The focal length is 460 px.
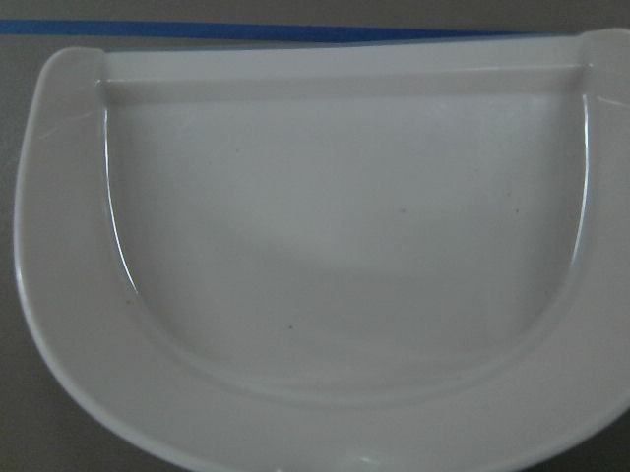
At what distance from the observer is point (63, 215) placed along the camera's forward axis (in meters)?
0.198

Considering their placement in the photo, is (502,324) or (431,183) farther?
(431,183)

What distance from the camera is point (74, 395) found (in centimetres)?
14.5

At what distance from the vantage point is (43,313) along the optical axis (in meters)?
0.165

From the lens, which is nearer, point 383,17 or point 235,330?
point 235,330

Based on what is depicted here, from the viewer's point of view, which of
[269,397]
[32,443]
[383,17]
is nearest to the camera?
[269,397]

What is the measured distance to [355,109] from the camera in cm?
21.9

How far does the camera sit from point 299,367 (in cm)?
18.5

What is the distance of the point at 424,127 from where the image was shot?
0.705 ft

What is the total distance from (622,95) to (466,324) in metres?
0.127

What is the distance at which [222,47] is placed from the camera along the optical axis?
0.802 feet

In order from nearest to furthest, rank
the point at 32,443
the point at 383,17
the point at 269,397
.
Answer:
the point at 269,397, the point at 32,443, the point at 383,17

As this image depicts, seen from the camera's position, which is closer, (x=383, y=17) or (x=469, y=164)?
(x=469, y=164)

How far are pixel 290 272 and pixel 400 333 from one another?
0.174 feet

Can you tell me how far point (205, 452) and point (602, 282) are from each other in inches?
6.32

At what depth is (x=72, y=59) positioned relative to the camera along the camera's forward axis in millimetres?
223

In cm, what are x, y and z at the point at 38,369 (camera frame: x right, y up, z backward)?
(-12.5, -5.9, -20.6)

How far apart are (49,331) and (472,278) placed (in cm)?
16.5

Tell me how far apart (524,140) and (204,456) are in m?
0.187

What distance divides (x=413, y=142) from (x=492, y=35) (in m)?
0.080

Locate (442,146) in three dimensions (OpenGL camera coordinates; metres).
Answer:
(0.059, 0.043, -0.212)

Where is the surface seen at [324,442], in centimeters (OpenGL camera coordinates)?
(0.3, -6.6, -14.7)

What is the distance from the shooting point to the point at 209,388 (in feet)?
0.566
